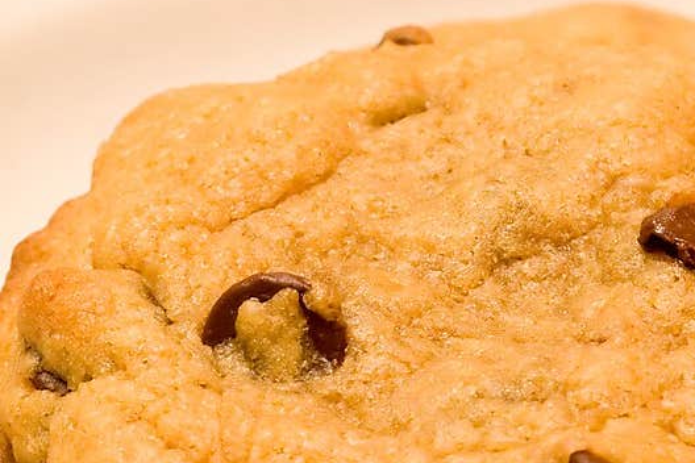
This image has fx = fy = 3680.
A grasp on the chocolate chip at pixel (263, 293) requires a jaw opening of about 1.0 cm.
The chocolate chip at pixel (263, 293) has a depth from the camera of 27.9 cm.
